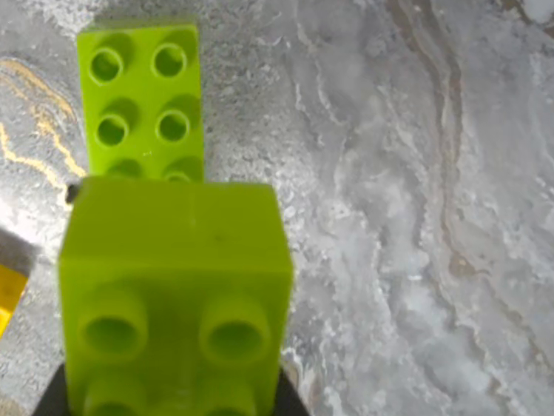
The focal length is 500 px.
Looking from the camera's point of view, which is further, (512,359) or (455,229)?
(512,359)

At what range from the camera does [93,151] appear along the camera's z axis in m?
0.13

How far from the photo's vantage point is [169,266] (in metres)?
0.07

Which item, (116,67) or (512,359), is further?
(512,359)

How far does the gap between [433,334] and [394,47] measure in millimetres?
104

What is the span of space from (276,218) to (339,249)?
0.376 ft

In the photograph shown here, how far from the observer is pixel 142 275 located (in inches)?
2.72

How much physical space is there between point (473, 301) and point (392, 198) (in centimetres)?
5.2

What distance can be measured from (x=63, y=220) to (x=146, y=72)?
6.8 cm

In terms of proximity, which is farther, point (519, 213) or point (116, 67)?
point (519, 213)

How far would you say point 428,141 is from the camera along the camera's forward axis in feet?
0.59

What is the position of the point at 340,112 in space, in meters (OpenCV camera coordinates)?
(0.020, -0.031, 0.170)

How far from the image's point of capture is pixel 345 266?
0.19 m

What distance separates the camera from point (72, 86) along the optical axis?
14.7cm

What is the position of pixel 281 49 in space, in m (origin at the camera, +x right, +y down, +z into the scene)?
(0.001, -0.048, 0.158)

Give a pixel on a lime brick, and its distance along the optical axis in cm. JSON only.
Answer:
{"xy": [174, 289], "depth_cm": 7.1}

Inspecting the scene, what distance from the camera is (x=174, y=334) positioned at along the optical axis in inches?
2.92

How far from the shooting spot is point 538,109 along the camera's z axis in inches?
7.29
